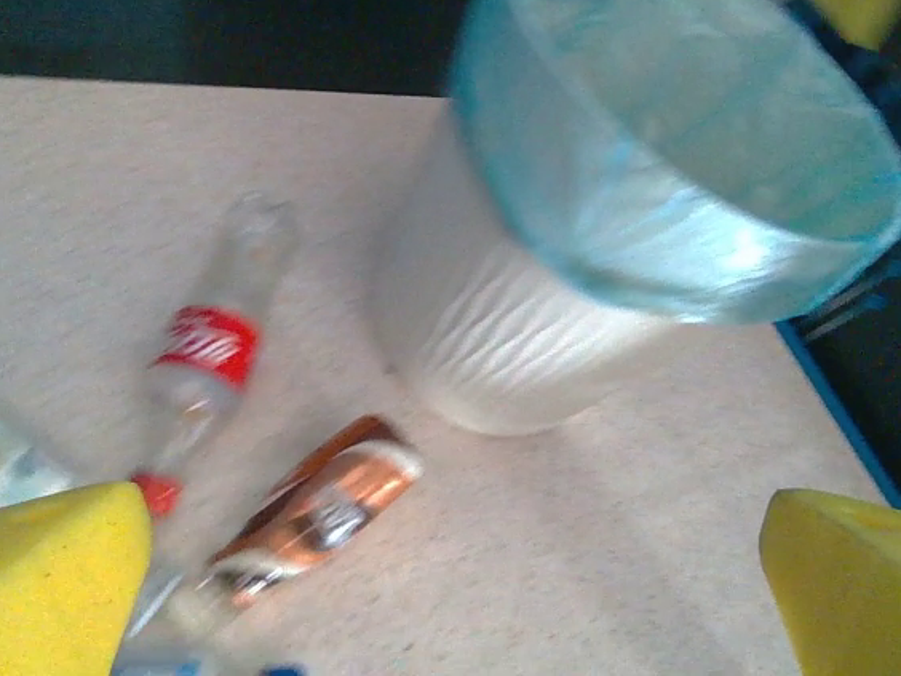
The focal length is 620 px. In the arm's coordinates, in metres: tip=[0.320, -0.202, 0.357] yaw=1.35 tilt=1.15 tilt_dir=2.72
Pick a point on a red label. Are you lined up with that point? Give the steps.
Red label: at (206, 365)
Going straight down, the gripper lands: below the picture
Offset right in the picture ~ -0.043 m
Offset up in the picture ~ 0.161 m
Picture right, in the arm's axes = (cos(yaw), sin(yaw)) = (cos(1.35), sin(1.35)) = (0.219, 0.976)
Picture up, in the arm's axes = (-sin(yaw), cos(yaw)) = (-0.976, 0.219)
Move = offset right * picture right + offset up * picture up = -0.043 * (0.219, 0.976) + 0.161 * (-0.976, 0.219) = (-0.167, -0.007) m
Target = tip + move = (0.320, -0.202) + (-0.167, -0.007) = (0.153, -0.209) m
Distance to move = sqrt((-0.167)**2 + (-0.007)**2) = 0.167 m
Lined up (within 0.02 m)? 0.167 >= 0.02, so no
